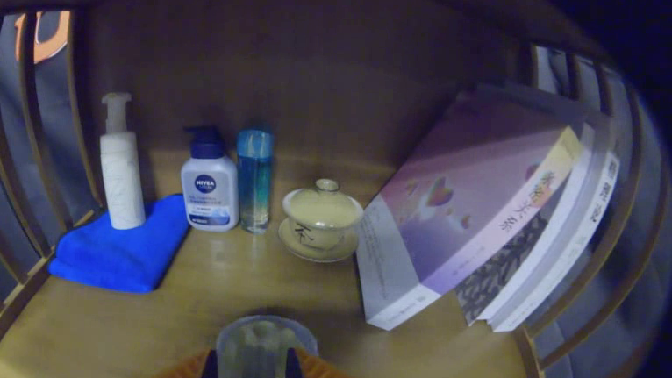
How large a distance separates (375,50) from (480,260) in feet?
0.77

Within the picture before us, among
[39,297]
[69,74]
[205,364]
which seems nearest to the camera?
[205,364]

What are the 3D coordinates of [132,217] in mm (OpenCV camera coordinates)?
(-223, 27, 253)

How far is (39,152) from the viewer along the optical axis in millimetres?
160

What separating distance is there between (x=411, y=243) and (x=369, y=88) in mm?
176

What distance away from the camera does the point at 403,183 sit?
0.958ft

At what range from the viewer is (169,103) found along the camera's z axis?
0.26 m

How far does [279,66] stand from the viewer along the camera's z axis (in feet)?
0.83

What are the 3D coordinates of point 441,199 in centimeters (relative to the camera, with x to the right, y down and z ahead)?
(8.8, 0.6, 22.2)

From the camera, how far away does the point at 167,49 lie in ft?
0.73

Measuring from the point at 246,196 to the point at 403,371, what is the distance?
0.24 m

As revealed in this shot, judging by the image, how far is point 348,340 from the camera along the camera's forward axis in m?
0.19

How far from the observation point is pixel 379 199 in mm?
320

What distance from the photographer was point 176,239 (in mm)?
253

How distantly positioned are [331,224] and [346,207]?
2.8cm

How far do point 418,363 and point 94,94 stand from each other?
46.3 cm

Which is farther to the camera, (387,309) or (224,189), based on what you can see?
(224,189)

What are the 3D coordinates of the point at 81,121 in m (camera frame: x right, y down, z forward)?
(-0.287, -0.117, 0.226)

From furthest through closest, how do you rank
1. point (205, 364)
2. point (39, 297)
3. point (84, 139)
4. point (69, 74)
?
1. point (84, 139)
2. point (69, 74)
3. point (39, 297)
4. point (205, 364)

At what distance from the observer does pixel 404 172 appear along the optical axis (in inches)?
11.88

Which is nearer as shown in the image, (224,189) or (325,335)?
(325,335)

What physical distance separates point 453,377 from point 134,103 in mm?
443

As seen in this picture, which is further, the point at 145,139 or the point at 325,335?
the point at 145,139
